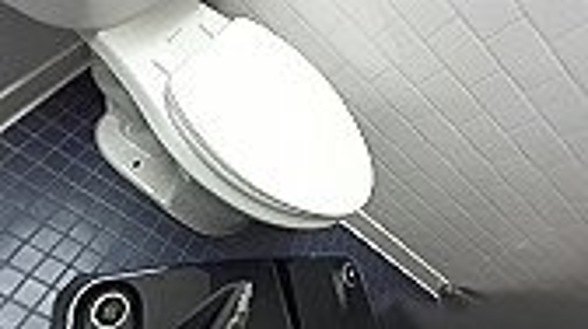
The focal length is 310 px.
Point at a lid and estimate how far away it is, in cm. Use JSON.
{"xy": [257, 106], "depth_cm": 56.9}
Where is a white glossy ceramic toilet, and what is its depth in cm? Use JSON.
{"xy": [229, 120], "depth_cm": 52.4}
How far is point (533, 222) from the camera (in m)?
0.904
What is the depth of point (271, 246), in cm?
104.5
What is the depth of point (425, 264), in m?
1.306
